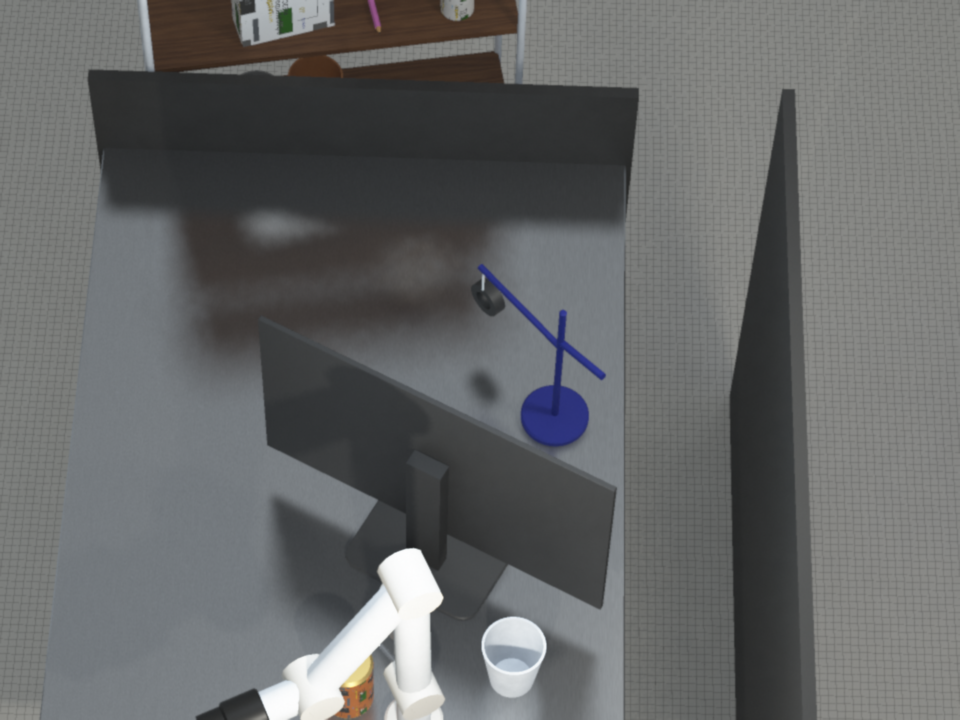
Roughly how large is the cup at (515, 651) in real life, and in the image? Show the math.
Actual size ≈ 10.9 cm
Opposite edges: (507, 618), (525, 692)
Size in pixels = sqrt((525 - 507)^2 + (692 - 618)^2) = 76 px
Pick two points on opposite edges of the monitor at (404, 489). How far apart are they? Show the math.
Actual size ≈ 56.0 cm
Opposite edges: (265, 422), (604, 586)
Size in pixels = sqrt((604 - 265)^2 + (586 - 422)^2) = 377 px
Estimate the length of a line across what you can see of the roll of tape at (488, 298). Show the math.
Actual size ≈ 5.7 cm
Opposite edges: (476, 282), (499, 312)
Size in pixels = sqrt((499 - 476)^2 + (312 - 282)^2) = 38 px
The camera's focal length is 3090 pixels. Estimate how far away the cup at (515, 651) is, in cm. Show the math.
Distance = focal length * actual size / size in pixels = 3090 * 10.9 / 76 = 443.2 cm
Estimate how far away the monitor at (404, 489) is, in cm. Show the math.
Distance = focal length * actual size / size in pixels = 3090 * 56.0 / 377 = 459.0 cm
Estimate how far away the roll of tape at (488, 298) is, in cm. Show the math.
Distance = focal length * actual size / size in pixels = 3090 * 5.7 / 38 = 463.5 cm
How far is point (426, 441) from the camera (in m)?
4.312
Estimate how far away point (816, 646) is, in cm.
532.5
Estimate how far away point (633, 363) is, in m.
5.623
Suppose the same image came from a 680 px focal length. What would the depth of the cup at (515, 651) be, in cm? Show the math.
Distance = focal length * actual size / size in pixels = 680 * 10.9 / 76 = 97.5 cm
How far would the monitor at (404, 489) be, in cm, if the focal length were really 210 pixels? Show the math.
Distance = focal length * actual size / size in pixels = 210 * 56.0 / 377 = 31.2 cm
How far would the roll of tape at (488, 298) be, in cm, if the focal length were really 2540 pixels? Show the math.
Distance = focal length * actual size / size in pixels = 2540 * 5.7 / 38 = 381.0 cm
